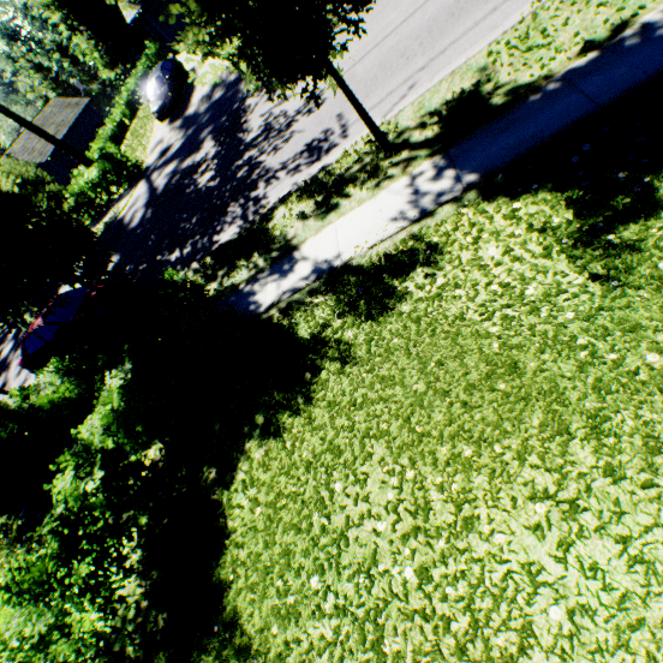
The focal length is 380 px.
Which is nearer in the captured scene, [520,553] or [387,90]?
[520,553]

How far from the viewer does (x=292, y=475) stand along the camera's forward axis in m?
4.73

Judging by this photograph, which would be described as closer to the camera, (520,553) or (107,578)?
(520,553)

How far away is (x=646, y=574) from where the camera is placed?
2473mm

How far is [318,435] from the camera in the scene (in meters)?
4.78

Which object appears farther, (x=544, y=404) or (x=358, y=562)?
(x=358, y=562)

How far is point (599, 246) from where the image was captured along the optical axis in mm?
3767

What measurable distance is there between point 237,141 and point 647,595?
577 inches

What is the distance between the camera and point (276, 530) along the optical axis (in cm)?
447

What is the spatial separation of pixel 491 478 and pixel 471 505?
28 centimetres

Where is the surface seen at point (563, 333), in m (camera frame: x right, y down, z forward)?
(2.17, 0.01, 3.58)

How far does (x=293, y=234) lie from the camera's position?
25.7ft

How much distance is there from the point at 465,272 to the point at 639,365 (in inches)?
84.0

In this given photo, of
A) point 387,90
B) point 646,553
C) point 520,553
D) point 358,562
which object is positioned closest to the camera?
point 646,553

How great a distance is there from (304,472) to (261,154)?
9791 millimetres

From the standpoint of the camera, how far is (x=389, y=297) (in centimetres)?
532

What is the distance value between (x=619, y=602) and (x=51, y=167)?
40246 millimetres

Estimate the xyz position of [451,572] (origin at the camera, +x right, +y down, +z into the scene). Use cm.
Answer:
(96, 192, 318)

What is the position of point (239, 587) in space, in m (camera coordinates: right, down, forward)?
(-0.99, 2.77, 4.34)

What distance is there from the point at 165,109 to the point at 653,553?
84.5 ft

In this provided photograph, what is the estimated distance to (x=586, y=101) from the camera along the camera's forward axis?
15.5 ft

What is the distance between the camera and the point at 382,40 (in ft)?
31.3

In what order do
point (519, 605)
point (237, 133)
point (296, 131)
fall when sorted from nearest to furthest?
point (519, 605), point (296, 131), point (237, 133)
